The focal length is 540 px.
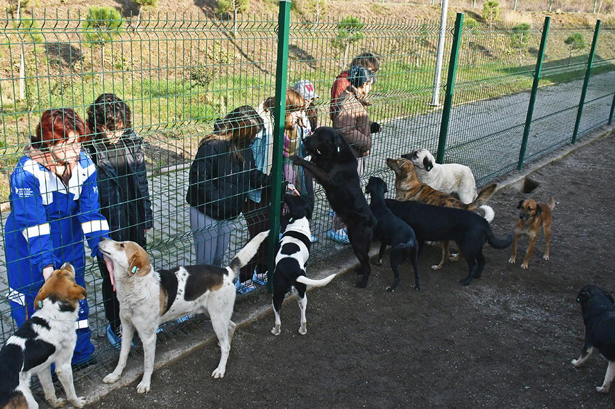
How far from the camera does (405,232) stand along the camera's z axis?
5.68 meters

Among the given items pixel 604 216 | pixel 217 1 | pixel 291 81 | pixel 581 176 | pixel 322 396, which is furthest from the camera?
pixel 217 1

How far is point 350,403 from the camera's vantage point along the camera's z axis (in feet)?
13.3

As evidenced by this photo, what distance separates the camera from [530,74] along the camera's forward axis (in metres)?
8.95

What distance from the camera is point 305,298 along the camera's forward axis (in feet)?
15.7

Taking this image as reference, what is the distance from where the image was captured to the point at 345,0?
30206 millimetres

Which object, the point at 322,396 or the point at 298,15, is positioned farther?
the point at 298,15

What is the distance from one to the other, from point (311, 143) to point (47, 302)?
2.87 meters

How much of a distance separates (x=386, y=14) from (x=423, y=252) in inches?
992

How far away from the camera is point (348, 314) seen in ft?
17.4

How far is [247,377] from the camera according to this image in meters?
4.27

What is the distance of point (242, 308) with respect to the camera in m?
5.20

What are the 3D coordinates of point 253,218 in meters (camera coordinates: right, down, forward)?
(-0.55, 0.15, 5.46)

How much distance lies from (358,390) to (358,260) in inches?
79.2

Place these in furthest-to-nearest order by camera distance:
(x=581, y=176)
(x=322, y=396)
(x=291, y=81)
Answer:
(x=581, y=176), (x=291, y=81), (x=322, y=396)

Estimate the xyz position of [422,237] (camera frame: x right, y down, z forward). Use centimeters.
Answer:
(130, 37, 604)

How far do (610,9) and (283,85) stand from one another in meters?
45.5

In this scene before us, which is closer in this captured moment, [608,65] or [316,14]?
[608,65]

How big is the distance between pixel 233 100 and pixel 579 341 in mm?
3844

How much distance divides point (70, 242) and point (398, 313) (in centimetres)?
312

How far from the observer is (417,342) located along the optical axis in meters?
4.90

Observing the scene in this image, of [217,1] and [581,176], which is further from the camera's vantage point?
[217,1]

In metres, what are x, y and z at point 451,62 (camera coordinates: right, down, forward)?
(1.89, -1.86, 7.10)
